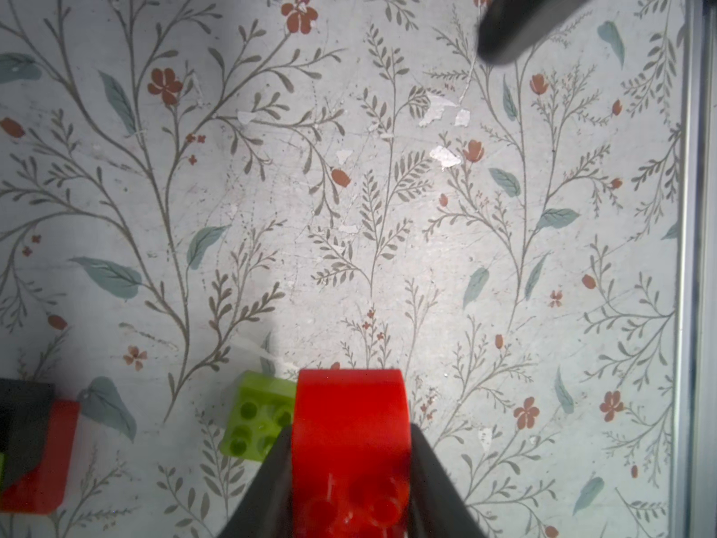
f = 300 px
Of the spot at pixel (x=247, y=45) and the spot at pixel (x=611, y=212), the one in front from the camera's view is the spot at pixel (x=247, y=45).
Measured from the camera, the closer of the spot at pixel (x=225, y=497) and the spot at pixel (x=592, y=465) is the spot at pixel (x=225, y=497).
The spot at pixel (x=508, y=85) appears at a camera distance of 18 cm.
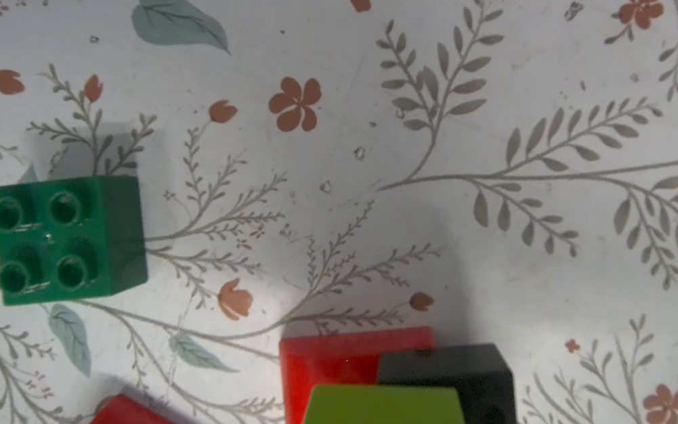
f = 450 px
The spot at pixel (x=458, y=192) appears at a camera distance of 14 cm.
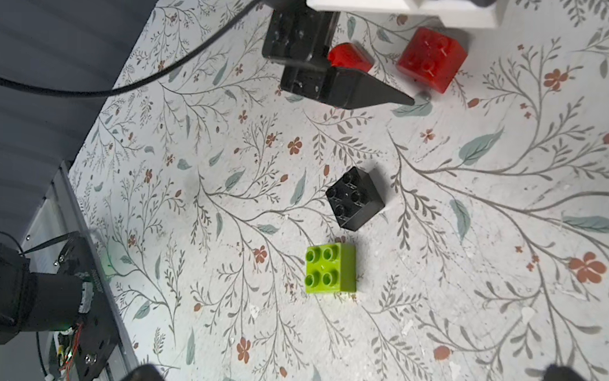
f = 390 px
The spot at pixel (x=102, y=147) appears at a camera distance of 65 cm.
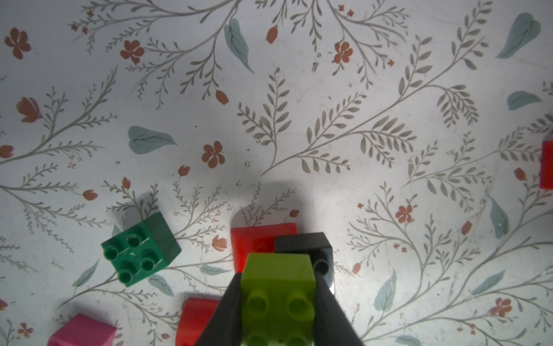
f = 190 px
The spot at pixel (x=112, y=114) appears at a camera distance of 13 cm.
